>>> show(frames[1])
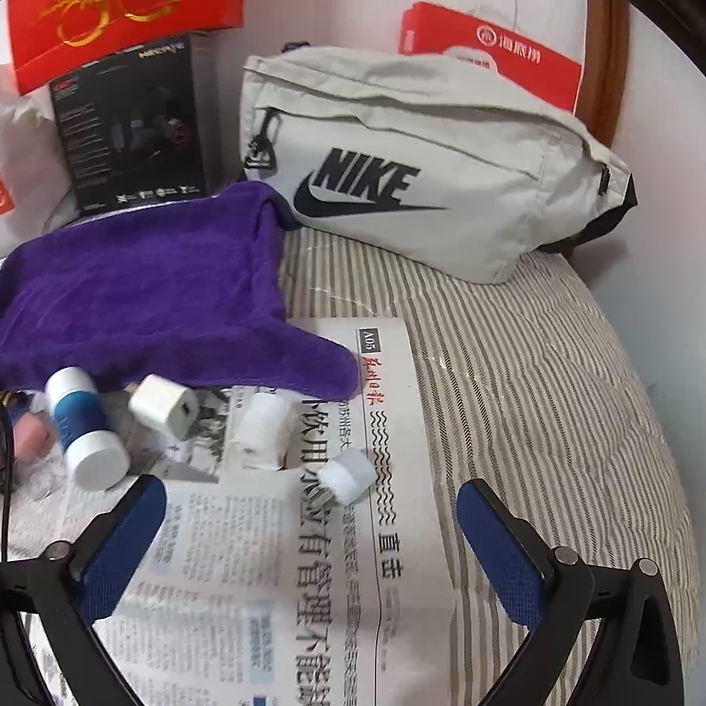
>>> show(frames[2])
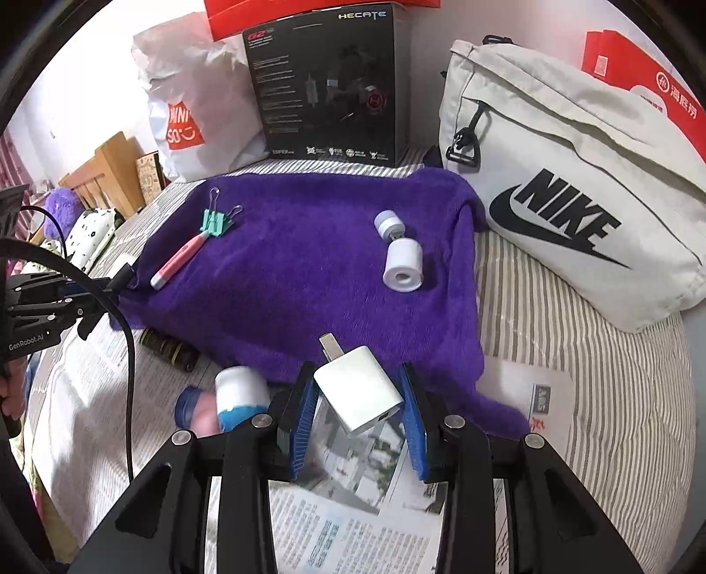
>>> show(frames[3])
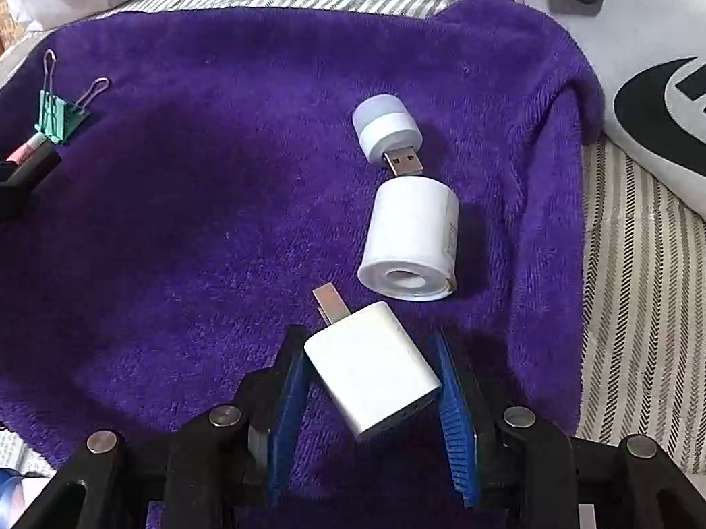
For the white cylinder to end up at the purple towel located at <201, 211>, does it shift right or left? Left.
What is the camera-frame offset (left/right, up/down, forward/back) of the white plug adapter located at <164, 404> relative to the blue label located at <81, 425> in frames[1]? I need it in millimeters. Right 45mm, then up 11mm, then forward 18mm.
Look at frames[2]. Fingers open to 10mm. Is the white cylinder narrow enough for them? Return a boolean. False
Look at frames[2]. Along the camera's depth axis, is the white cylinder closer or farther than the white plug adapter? Farther.
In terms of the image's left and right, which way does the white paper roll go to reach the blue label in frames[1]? Left.
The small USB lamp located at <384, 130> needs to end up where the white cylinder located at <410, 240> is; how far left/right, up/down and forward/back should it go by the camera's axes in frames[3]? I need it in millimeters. Right 7mm, then down 40mm, then back 31mm.
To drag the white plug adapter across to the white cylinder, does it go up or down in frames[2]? Up.
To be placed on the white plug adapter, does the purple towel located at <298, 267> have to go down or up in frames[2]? Down.
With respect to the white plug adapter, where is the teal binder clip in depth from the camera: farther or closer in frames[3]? Farther.
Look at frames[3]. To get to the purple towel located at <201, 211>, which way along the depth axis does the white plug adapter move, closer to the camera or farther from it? Farther.
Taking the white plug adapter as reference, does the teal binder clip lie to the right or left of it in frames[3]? Left.
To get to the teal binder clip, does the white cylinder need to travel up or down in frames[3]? Up.
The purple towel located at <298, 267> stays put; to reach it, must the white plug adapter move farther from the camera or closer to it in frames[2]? Farther.
